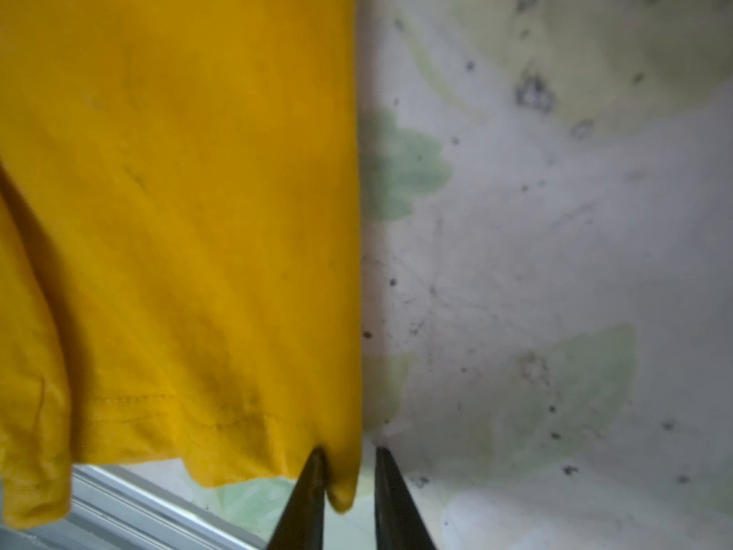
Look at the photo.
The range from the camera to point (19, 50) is 6.1cm.
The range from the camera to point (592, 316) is 6.5cm.
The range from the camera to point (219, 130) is 6.2cm.
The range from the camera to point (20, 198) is 7.4cm.
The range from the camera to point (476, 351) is 7.3cm.
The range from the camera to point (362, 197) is 6.4cm.
